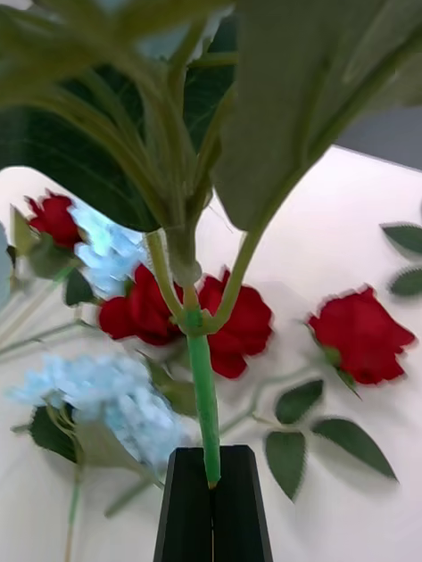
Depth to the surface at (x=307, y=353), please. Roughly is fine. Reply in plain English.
In this image, the depth of the surface at (x=307, y=353) is roughly 34 cm.
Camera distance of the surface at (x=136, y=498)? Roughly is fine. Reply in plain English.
From the lens, the surface at (x=136, y=498) is about 32 cm away.
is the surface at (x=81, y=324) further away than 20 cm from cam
yes
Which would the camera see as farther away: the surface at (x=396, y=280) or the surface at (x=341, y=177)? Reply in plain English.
Comparing how far the surface at (x=396, y=280) and the surface at (x=341, y=177) are from the camera, the farther is the surface at (x=341, y=177).
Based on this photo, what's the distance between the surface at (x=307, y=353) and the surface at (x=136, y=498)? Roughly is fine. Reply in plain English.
From the surface at (x=307, y=353) to the surface at (x=136, y=498) it is 21 cm.
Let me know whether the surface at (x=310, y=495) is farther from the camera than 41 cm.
no
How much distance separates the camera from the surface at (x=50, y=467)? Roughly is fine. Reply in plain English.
The surface at (x=50, y=467) sits 35 cm from the camera.
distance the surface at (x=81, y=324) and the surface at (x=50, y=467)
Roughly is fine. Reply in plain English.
The surface at (x=50, y=467) lies at a distance from the surface at (x=81, y=324) of about 16 cm.
